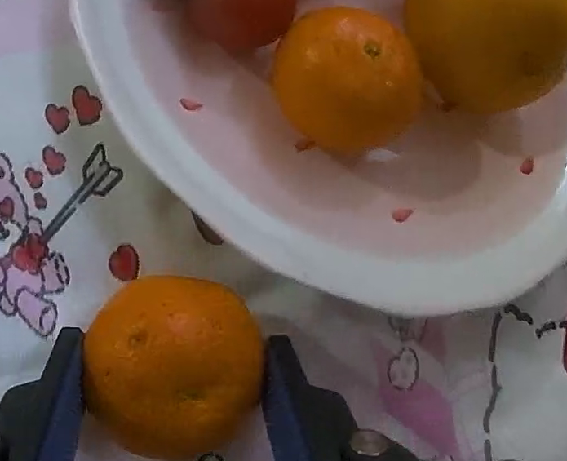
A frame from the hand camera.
Prompt: How far away does point (450,430) sit from the point where this was shot (cm)? No need to be exact.
Response: 15

Prompt: Which is at less depth: point (25,259) or point (160,392)?
Response: point (160,392)

Prompt: What's the distance between point (450,430) and point (399,281) (cm)? No need to be exact.
Response: 6

Prompt: Distance of point (399,281) from the lens (cm)? No need to be exact.
Response: 13

Prompt: How far apart, point to point, are point (171,241) and point (25,259) (cm)? No need to be exact.
Response: 4

